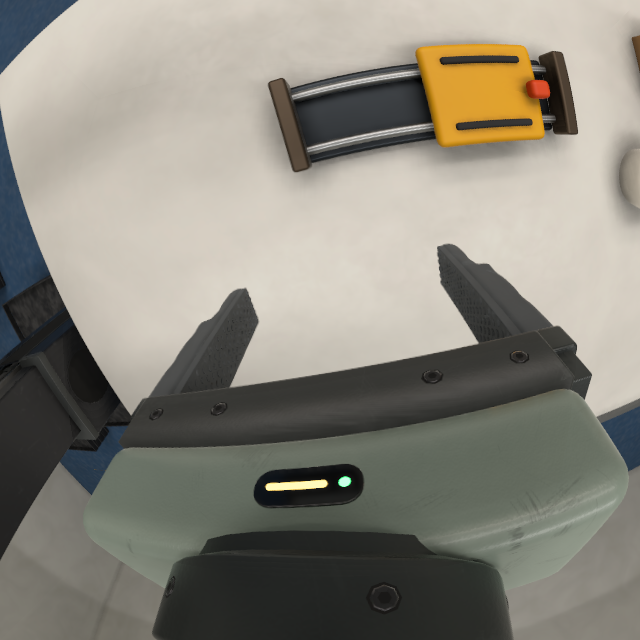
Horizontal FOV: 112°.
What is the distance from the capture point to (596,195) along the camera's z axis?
1.019ft

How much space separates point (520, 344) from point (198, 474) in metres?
0.07

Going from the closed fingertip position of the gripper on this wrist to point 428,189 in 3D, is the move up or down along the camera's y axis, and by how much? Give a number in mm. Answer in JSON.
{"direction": "up", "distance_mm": 129}

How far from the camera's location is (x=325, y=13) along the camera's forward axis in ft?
0.81

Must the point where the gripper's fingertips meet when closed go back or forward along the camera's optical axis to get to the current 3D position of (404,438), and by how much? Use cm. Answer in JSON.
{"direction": "back", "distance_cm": 13.1}

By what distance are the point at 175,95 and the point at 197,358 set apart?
1.149ft

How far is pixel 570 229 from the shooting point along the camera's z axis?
339 millimetres

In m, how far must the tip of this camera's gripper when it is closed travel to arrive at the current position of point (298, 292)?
0.23

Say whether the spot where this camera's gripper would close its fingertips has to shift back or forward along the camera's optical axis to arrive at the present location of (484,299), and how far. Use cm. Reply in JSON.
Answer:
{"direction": "back", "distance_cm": 7.6}

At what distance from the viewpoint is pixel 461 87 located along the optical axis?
0.793 feet

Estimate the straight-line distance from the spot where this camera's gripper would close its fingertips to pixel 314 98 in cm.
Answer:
23.6

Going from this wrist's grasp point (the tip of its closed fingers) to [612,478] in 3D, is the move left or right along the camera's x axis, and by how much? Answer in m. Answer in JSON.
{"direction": "right", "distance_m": 0.031}

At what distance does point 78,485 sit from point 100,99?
3784mm

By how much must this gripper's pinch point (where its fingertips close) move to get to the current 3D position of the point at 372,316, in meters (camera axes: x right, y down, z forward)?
(0.055, 0.015, 0.238)

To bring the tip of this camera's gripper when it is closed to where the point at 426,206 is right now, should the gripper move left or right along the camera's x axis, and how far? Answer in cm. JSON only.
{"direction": "right", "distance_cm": 11.0}

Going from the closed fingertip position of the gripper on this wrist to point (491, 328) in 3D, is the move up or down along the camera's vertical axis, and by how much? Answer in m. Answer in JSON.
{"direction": "down", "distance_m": 0.023}

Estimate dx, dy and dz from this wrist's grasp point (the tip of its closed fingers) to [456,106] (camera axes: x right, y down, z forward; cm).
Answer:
(11.9, -18.8, 6.8)

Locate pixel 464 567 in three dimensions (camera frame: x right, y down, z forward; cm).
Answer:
(1.9, 3.3, 3.2)

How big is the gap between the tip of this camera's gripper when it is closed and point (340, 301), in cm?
23.1

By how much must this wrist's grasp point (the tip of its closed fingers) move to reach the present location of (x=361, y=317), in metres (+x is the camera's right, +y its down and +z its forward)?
(0.041, 0.017, 0.240)
